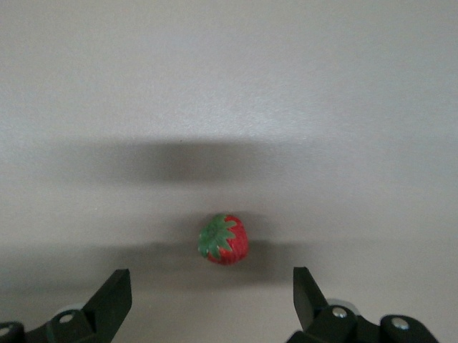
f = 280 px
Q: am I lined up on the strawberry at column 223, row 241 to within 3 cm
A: yes
